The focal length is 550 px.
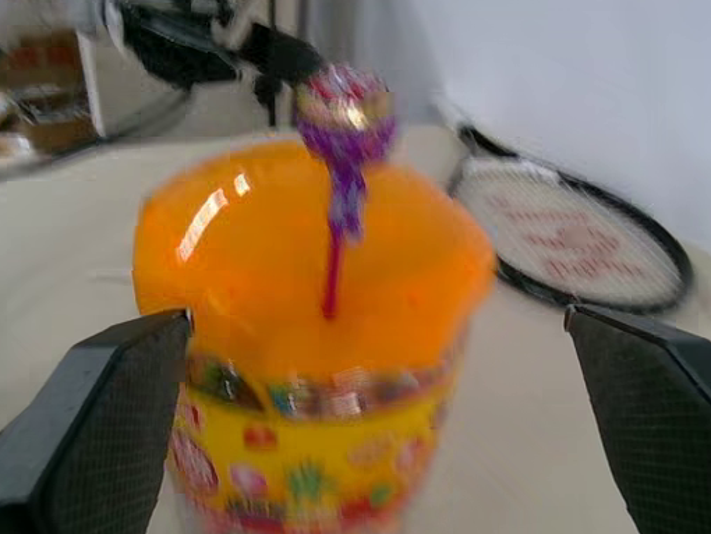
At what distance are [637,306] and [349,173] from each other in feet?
1.582

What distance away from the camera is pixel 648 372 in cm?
7.7

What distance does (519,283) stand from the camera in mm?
554

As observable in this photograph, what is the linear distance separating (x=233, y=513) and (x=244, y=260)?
128 mm

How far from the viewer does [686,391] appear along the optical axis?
0.225 ft

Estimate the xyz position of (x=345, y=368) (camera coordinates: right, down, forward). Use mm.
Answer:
(-4, 36, 194)

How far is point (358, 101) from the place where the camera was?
14.6cm

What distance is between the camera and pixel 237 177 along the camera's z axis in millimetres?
226

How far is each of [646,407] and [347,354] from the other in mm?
123

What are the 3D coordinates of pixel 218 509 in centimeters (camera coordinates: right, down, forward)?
(-6.4, 11.3, 25.0)

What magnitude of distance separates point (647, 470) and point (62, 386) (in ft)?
0.260

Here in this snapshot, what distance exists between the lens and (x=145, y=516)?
78 millimetres

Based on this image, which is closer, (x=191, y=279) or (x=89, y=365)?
(x=89, y=365)

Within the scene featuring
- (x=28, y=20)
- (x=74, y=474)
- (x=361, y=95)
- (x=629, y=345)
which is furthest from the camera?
(x=28, y=20)

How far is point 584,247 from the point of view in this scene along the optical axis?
2.105ft

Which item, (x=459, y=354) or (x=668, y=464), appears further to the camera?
(x=459, y=354)

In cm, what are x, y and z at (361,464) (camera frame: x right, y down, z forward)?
(0.2, 8.4, 22.9)

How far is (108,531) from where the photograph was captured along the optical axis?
65 mm

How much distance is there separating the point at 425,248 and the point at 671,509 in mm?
141

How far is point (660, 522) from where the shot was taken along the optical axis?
0.073 meters

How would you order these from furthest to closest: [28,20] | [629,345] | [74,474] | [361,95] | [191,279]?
1. [28,20]
2. [191,279]
3. [361,95]
4. [629,345]
5. [74,474]

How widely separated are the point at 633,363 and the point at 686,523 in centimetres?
2.3
